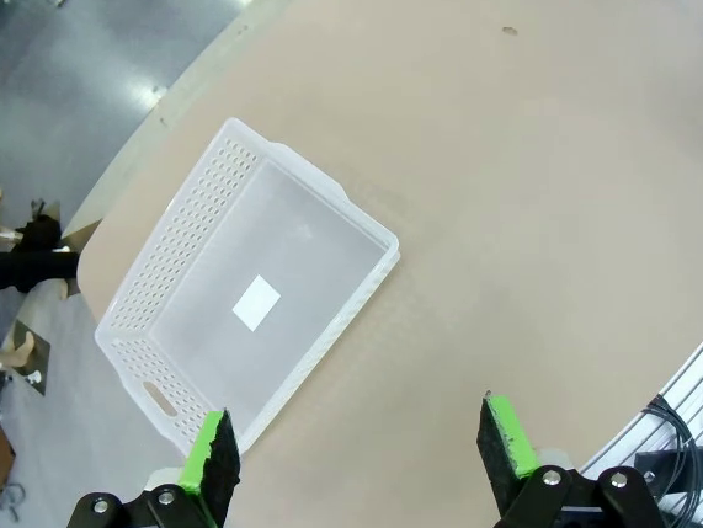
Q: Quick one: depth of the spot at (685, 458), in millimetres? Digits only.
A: 403
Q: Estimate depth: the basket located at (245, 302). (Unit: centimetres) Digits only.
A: 46.6
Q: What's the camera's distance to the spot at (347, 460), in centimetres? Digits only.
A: 41.4
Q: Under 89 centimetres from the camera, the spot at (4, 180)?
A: No
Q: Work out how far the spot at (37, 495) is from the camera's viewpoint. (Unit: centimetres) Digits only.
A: 178.7
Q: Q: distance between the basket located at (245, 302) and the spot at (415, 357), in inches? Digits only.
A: 7.4
